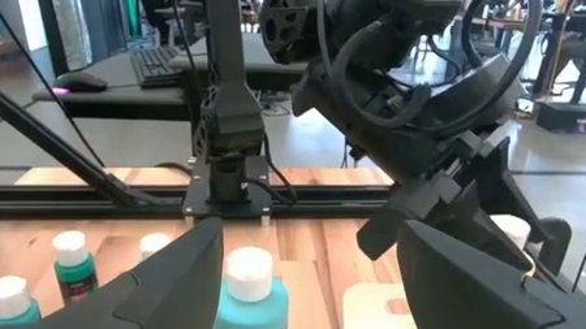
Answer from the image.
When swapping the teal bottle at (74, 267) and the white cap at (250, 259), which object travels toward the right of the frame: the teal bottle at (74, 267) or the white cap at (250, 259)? the teal bottle
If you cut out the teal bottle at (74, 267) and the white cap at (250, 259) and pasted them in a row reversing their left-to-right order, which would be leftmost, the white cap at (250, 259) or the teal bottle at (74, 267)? the white cap
